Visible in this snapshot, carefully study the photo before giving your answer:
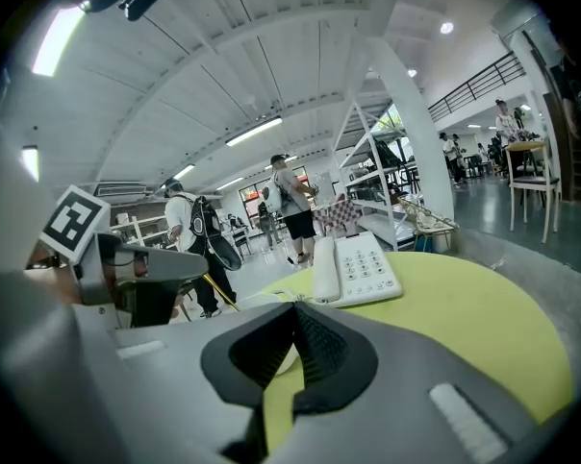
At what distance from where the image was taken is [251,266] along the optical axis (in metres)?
2.770

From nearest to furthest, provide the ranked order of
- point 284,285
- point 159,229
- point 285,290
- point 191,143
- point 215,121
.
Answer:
point 285,290 < point 284,285 < point 215,121 < point 191,143 < point 159,229

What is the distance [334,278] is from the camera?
0.822 ft

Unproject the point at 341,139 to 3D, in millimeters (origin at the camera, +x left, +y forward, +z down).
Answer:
(-863, 2136, -1566)

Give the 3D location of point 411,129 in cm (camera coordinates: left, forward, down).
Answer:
(-116.9, 98.0, -100.7)

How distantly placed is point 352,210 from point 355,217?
0.116 metres

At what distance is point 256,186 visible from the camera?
13.463ft

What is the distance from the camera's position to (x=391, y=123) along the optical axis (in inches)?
158.06

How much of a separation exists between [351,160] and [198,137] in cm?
286.5

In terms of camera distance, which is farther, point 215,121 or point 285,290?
point 215,121

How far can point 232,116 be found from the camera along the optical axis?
6.734 ft

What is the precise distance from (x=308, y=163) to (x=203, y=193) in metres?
3.416

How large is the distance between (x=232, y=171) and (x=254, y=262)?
2927mm

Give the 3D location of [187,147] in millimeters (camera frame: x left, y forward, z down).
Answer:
(2115, 2366, -1716)

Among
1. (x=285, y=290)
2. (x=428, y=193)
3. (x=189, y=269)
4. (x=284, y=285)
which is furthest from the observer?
(x=428, y=193)

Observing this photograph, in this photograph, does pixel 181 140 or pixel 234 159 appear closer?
pixel 181 140

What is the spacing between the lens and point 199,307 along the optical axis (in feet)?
5.444

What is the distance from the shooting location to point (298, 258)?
2.180 meters

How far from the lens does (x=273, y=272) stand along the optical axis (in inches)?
85.93

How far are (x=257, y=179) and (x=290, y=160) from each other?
121.8 centimetres

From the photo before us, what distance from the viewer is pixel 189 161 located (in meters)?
2.832

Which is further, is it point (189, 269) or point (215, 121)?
point (215, 121)

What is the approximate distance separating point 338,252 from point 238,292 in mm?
1943
